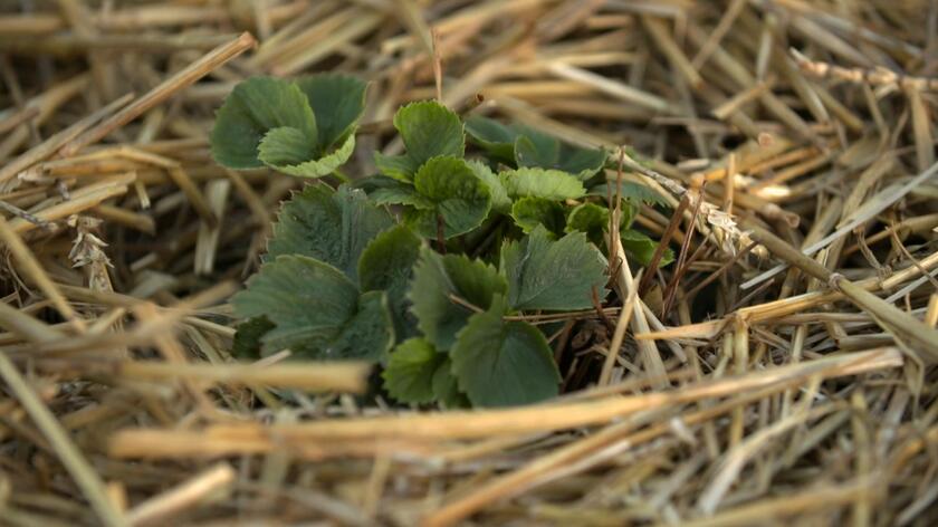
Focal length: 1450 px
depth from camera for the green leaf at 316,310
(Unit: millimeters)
521 millimeters.
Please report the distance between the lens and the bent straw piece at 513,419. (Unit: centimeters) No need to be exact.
47 centimeters.
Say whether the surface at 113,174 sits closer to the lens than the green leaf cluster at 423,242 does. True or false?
False.
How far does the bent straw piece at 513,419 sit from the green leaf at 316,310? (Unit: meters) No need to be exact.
0.09 meters.
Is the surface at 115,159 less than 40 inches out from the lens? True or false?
True.
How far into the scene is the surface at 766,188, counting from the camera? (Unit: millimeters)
622 millimeters.
